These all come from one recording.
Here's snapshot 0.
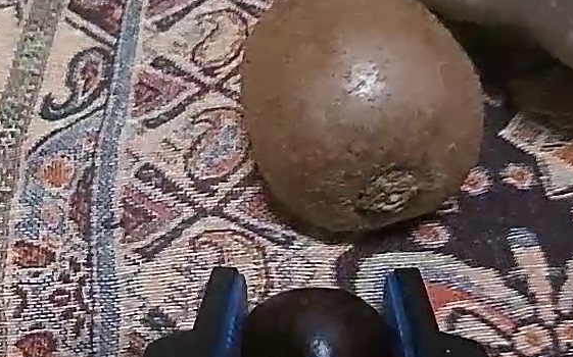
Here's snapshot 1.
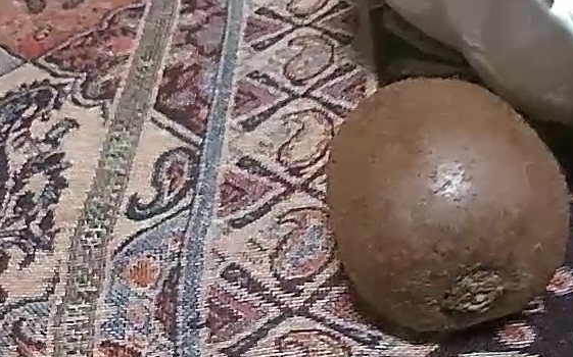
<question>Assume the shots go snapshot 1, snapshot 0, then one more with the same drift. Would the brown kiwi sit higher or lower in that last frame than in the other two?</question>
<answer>Higher</answer>
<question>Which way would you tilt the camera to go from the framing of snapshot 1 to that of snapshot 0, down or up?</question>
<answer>Down</answer>
